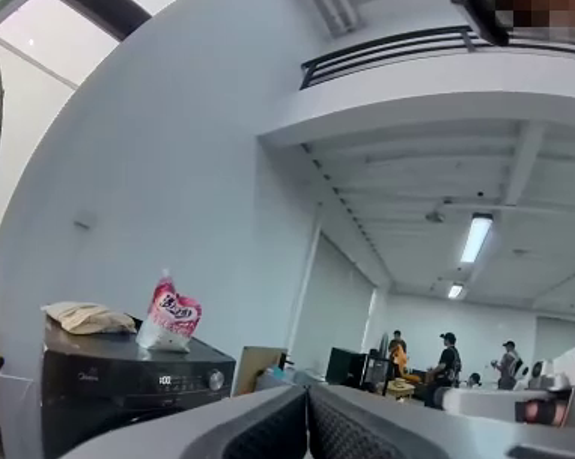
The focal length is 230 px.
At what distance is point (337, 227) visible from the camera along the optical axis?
3209 mm

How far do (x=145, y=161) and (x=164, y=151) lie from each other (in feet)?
0.48

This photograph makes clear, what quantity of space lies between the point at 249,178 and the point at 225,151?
1.003 feet

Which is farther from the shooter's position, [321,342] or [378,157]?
[321,342]

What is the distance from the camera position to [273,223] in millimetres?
2174

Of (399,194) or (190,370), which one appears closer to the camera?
(190,370)

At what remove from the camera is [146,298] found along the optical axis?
1.21 meters

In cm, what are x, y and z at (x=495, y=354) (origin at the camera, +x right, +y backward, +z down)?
(465.4, -331.2, 255.3)

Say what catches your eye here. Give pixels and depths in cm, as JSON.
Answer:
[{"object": "washing machine", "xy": [122, 389], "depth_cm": 42.2}]

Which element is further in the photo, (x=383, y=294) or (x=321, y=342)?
(x=383, y=294)

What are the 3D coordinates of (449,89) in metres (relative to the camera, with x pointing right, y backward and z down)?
(0.869, -1.048, -0.840)

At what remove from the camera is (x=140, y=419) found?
1.419 ft

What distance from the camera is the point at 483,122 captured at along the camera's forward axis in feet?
4.46

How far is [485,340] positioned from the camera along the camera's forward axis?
357.5 cm

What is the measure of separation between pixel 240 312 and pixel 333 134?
1.59m

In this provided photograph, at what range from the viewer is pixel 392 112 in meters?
1.34

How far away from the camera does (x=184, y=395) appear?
555 mm

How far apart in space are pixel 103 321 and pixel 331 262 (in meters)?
3.05
